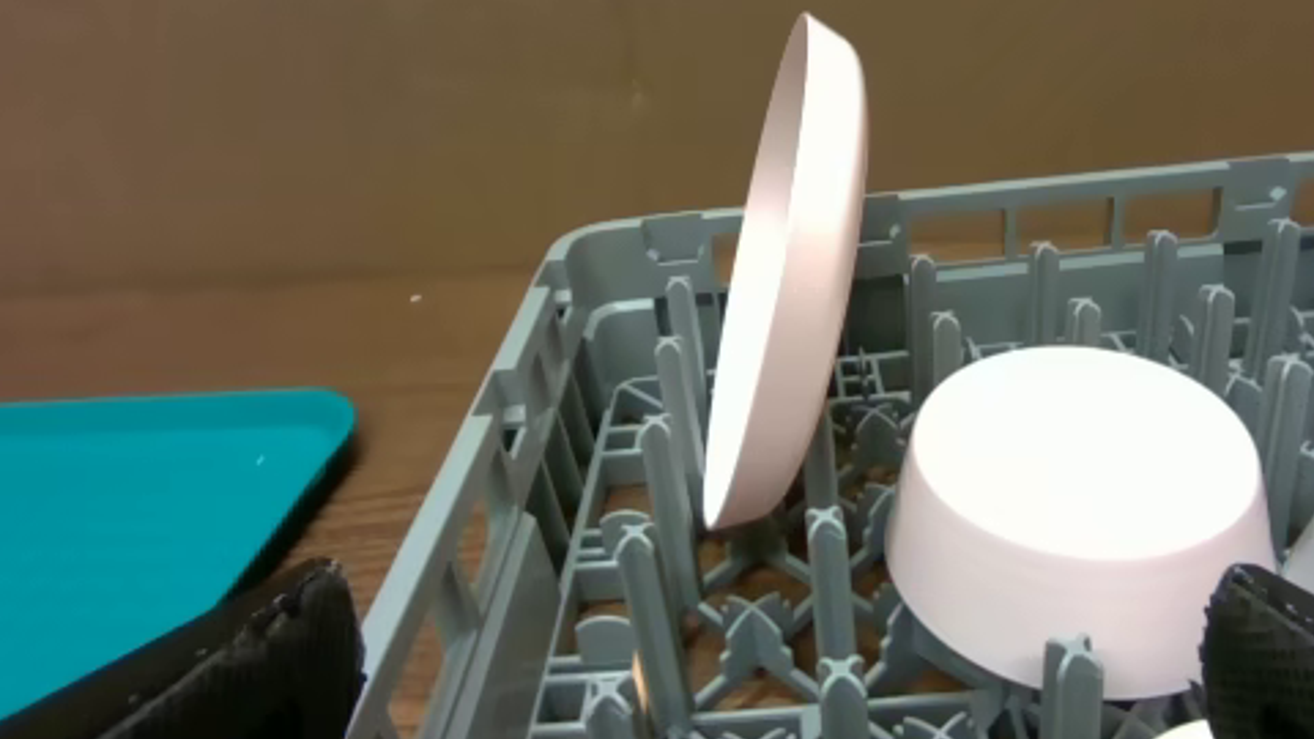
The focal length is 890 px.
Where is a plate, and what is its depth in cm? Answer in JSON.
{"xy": [792, 264], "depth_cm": 24.1}
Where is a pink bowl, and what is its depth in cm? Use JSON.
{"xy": [1082, 510], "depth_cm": 24.0}
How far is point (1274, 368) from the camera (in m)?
0.29
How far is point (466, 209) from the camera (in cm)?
64.2
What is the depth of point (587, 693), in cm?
29.7
